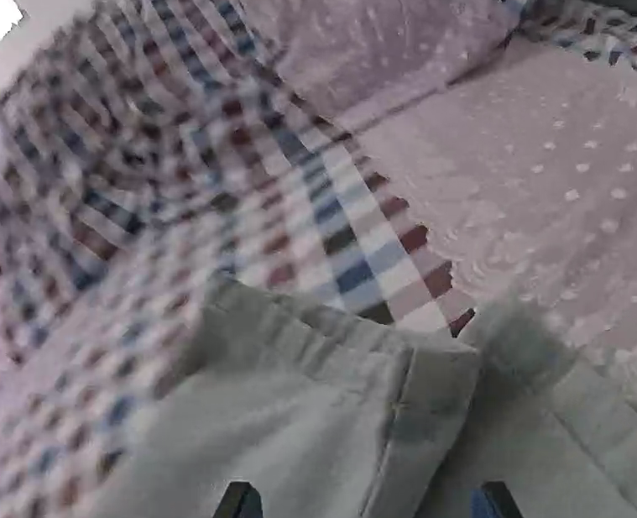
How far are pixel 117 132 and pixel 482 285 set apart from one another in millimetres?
664

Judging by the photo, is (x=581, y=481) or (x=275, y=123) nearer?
(x=581, y=481)

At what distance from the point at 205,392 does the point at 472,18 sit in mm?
477

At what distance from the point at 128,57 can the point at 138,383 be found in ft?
2.04

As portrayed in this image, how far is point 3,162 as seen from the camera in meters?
0.76

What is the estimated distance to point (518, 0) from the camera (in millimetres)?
506

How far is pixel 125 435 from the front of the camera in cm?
32.9

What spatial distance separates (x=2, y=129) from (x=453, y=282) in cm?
87.1

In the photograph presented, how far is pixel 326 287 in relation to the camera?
341 mm

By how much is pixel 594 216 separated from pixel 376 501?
0.20 m

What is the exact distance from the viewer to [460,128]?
0.42 m

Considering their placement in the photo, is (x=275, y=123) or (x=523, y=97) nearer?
(x=523, y=97)

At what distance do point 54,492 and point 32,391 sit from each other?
0.20 m

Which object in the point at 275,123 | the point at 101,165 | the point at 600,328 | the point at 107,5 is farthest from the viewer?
the point at 107,5

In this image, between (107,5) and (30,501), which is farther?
(107,5)

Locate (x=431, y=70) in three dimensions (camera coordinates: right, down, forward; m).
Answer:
(0.121, -0.215, 0.546)

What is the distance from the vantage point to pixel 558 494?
136 mm

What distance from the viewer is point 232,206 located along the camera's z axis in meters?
0.55

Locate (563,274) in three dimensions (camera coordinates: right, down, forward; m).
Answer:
(0.121, 0.004, 0.237)

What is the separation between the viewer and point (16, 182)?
29.25 inches

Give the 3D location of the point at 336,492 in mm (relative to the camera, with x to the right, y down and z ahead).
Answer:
(6, 88, 182)

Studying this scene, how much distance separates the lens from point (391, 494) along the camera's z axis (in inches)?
6.18

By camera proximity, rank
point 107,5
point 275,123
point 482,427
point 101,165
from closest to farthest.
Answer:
point 482,427 < point 275,123 < point 101,165 < point 107,5
